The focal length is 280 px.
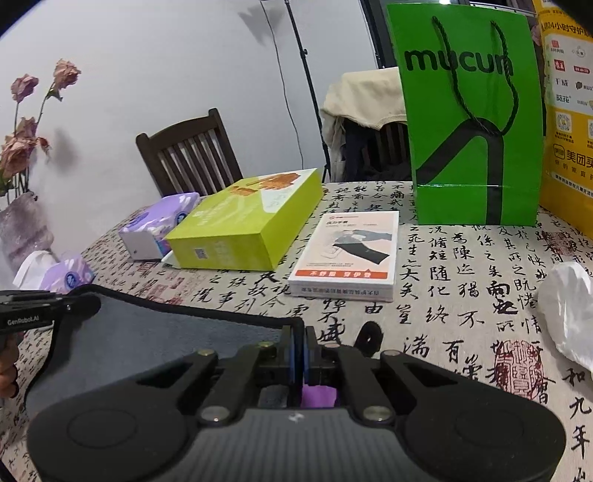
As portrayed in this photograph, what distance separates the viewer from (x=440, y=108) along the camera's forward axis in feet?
0.75

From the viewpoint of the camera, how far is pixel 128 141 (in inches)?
28.00

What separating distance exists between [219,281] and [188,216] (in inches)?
4.93

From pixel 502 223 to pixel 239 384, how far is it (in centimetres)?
34.8

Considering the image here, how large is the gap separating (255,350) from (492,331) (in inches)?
7.19

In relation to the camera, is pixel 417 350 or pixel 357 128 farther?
pixel 357 128

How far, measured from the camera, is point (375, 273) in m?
0.23

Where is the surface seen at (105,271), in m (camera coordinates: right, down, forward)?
(-0.373, 0.008, 0.441)

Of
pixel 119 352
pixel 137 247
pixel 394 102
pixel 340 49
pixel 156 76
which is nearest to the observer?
pixel 119 352

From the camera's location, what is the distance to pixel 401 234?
30.6cm

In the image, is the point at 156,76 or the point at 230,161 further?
the point at 230,161

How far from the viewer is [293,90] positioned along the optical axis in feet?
4.45

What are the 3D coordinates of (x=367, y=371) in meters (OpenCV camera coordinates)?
(0.021, 0.031, 0.077)

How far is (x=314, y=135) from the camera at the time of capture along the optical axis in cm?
148.2

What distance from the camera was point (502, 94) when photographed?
0.598ft

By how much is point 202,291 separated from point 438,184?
303 millimetres

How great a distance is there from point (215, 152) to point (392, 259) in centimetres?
100.6

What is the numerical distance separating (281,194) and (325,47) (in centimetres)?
154.2

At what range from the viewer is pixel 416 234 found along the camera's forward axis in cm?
30.0

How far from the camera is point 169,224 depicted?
399 mm

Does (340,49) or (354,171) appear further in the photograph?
(340,49)

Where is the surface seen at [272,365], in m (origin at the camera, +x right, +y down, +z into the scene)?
(-0.009, 0.034, 0.092)

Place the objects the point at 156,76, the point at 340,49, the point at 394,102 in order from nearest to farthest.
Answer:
the point at 156,76, the point at 394,102, the point at 340,49
